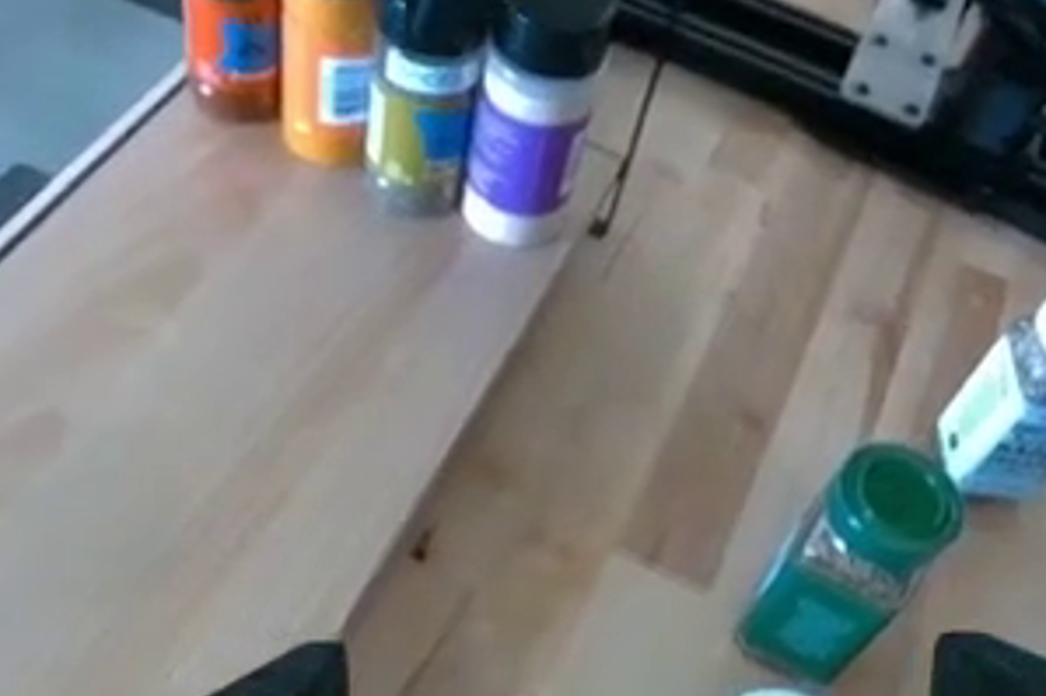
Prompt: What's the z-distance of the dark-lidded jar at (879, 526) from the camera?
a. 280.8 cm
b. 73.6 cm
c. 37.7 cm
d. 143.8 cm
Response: c

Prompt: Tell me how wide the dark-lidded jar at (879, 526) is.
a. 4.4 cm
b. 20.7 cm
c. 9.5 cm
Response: a

